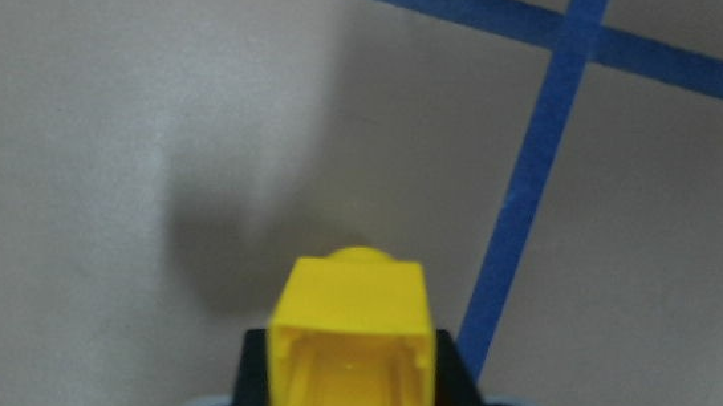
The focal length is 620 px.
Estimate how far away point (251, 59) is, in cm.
16.6
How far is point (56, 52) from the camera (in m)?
0.165
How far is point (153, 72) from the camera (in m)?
0.166
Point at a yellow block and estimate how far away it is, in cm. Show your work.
Position in the image: (350, 336)
Edges: (268, 351), (434, 351)
Span in pixels = 434 − 268 = 166 px
Real span ≈ 3.4 cm
Depth = focal length × real span ÷ span in pixels = 620 × 3.4 ÷ 166 = 12.7 cm
